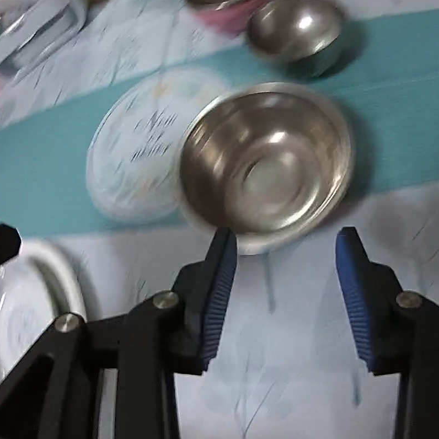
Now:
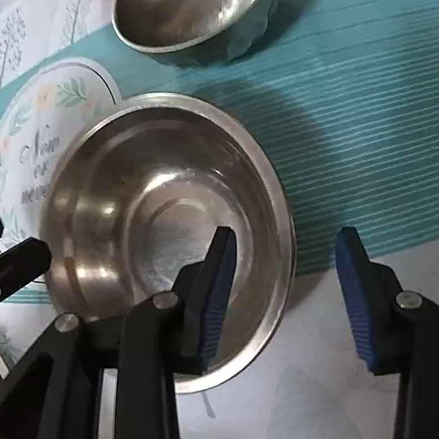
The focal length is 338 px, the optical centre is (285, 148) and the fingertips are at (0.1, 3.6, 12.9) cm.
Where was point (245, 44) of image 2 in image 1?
[323, 68]
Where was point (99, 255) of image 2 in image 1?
[212, 184]
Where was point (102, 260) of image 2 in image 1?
[213, 189]
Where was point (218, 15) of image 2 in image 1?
[307, 50]
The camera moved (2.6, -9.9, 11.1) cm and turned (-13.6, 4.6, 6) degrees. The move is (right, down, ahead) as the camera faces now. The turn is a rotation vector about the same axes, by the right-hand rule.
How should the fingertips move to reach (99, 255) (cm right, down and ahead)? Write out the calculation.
In image 1: (212, 184)
Lens distortion: too large to triangulate
Depth ≈ 17.9 cm
Right of the camera ≈ -11.5 cm
Down from the camera ≈ 6.6 cm
Offset = (right, down, depth) - fingertips = (-11.5, 6.6, 17.9) - (0.1, 3.6, 12.9) = (-11.6, 3.0, 5.0) cm
Between the fingers? no
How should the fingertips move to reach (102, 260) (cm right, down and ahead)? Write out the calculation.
In image 1: (213, 189)
Lens distortion: too large to triangulate
Depth ≈ 18.0 cm
Right of the camera ≈ -11.4 cm
Down from the camera ≈ 7.0 cm
Offset = (right, down, depth) - fingertips = (-11.4, 7.0, 18.0) - (0.1, 3.6, 12.9) = (-11.5, 3.4, 5.1) cm
Between the fingers? no
